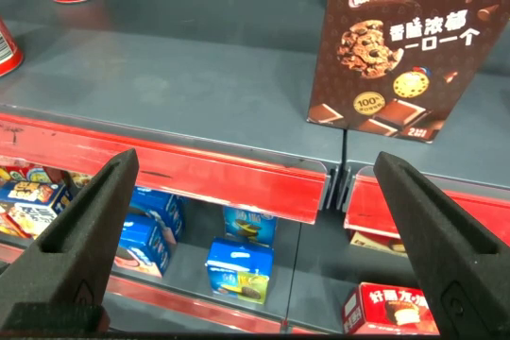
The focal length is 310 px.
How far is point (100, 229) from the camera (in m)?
0.09
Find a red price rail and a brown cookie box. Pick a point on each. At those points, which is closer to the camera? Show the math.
Red price rail: pixel (218, 155), depth ~ 22.8 cm
Brown cookie box: pixel (404, 61), depth ~ 18.0 cm
Depths: 18.0 < 22.8
Closer: brown cookie box
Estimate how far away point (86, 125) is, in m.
0.25
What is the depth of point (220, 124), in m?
0.24
